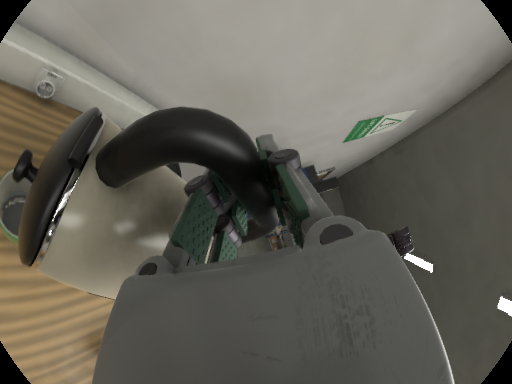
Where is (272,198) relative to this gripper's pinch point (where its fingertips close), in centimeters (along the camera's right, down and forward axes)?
(1.4, 1.3, -0.9)

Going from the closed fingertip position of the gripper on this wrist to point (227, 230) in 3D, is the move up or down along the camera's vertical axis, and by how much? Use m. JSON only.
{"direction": "down", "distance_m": 0.031}

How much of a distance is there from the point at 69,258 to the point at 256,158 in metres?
0.107

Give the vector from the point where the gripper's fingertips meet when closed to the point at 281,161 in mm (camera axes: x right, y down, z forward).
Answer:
(14, -6, -49)

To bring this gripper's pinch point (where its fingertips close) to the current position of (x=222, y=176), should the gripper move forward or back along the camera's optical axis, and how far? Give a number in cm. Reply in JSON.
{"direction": "back", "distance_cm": 4.9}

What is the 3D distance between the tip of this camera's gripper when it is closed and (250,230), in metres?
0.061

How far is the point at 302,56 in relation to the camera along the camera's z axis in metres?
0.350

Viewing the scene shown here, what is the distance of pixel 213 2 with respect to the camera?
167 millimetres

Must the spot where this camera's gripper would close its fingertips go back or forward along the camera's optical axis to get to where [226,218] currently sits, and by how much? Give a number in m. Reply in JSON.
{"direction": "back", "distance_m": 0.021}

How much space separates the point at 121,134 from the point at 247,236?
142 millimetres

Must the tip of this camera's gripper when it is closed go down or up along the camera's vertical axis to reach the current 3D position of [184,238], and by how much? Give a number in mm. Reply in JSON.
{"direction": "down", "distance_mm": 25}

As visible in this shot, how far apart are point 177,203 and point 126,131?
7.3cm

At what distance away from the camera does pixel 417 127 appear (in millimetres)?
1274

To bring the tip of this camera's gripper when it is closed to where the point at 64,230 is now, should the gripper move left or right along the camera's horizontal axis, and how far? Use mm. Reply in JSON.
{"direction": "left", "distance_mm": 82}

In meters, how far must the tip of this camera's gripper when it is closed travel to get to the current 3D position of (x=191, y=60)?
0.341

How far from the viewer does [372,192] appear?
3182mm

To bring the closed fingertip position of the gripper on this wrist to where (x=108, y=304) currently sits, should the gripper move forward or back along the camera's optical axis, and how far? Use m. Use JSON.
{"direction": "forward", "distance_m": 0.063}

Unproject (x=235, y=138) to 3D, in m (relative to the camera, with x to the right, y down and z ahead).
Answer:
(-0.008, -0.021, 0.068)

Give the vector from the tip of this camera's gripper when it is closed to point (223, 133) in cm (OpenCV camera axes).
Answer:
(-0.9, -1.4, -6.5)

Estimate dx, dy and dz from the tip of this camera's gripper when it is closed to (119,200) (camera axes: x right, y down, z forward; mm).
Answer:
(-67, 12, -56)
